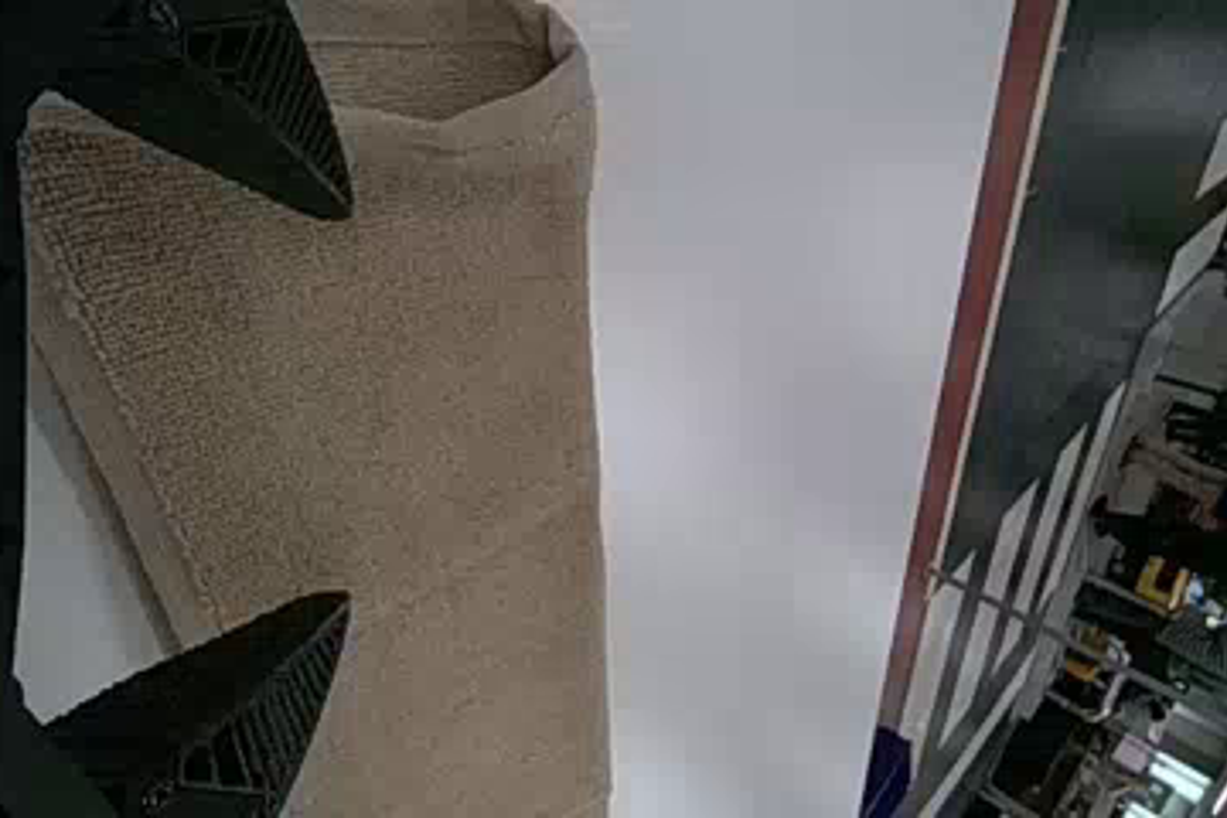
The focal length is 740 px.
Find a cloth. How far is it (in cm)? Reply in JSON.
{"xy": [325, 376], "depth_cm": 22.6}
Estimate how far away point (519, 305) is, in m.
0.272
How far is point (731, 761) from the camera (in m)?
0.572
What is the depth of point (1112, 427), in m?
5.855
